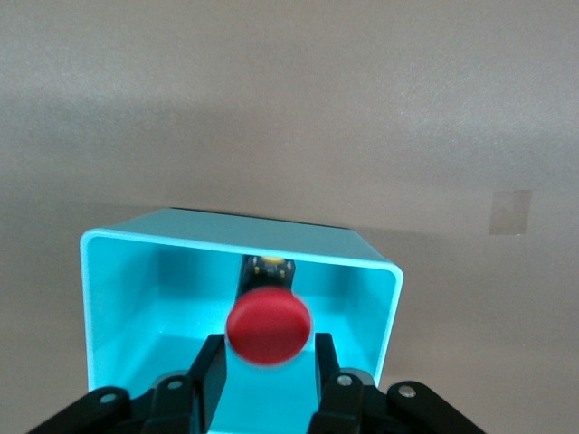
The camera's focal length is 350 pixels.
In this photo, does the red mushroom-capped push button at pixel (269, 326) lie less than 7 centimeters from the point the shot was taken from? Return a boolean. false
Checking: how far is the spot at pixel (264, 211) from my camera right now? Give it in centimetres. Reply in plain English. The camera is separated from the spot at pixel (264, 211) by 22.1 centimeters.
The spot at pixel (493, 292) farther than the spot at pixel (357, 118) by? Give it in centimetres. Reply in plain English. The range offset of the spot at pixel (493, 292) beyond the spot at pixel (357, 118) is 3.1 centimeters.
the camera and the spot at pixel (549, 187) less than 10 centimeters apart? Return a boolean. false
How far is the red mushroom-capped push button at pixel (269, 326) to the spot at pixel (357, 118)? Give it in centimetres. Reply in plain English. The direct distance between the red mushroom-capped push button at pixel (269, 326) and the spot at pixel (357, 118) works out to 12.9 centimeters.
How far is the spot at pixel (346, 285) from me, looking through this camera? Give it in centimetres. Reply in plain English. Seen from the camera, the spot at pixel (346, 285) lies at a depth of 23.4 centimeters.
